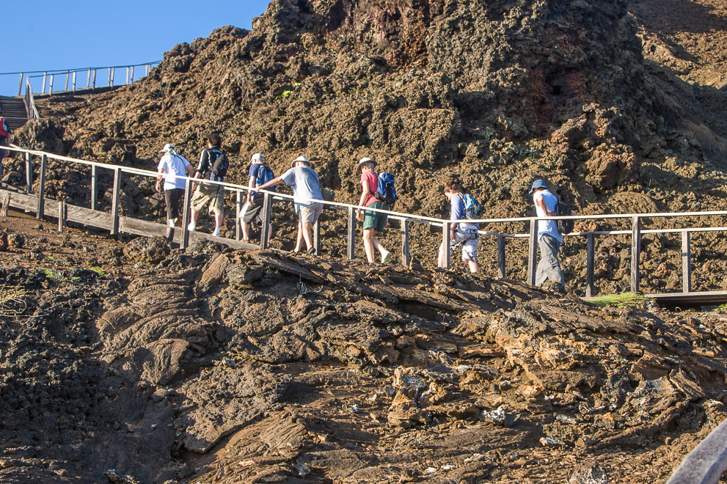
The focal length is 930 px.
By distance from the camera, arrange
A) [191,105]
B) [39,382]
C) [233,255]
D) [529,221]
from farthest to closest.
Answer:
1. [191,105]
2. [529,221]
3. [233,255]
4. [39,382]

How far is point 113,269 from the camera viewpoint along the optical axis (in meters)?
10.1

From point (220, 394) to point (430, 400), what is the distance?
1353 millimetres

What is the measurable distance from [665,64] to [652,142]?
10.5 m

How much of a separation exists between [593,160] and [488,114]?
2712 mm

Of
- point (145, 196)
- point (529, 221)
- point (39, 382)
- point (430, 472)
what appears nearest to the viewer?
point (430, 472)

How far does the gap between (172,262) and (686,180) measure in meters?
15.0

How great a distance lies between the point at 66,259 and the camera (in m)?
12.5

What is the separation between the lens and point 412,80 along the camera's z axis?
2247cm

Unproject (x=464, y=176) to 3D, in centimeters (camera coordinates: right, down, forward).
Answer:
(222, -144, 2012)

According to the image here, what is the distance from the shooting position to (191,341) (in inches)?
263

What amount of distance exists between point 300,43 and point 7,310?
1957cm

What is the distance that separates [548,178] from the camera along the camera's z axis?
1988 centimetres

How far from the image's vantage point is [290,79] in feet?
81.7

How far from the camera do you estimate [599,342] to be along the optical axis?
685 cm

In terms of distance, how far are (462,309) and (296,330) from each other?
63.9 inches

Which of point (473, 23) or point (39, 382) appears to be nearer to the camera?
point (39, 382)

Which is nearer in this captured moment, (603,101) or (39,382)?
(39,382)

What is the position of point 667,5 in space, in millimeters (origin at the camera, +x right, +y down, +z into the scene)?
(12272, -9564, 36501)

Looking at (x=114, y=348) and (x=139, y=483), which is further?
(x=114, y=348)

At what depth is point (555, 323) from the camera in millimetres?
7095

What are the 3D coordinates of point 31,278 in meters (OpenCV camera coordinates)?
(-2.90, 0.31, 8.34)

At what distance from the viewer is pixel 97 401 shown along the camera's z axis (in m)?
6.07
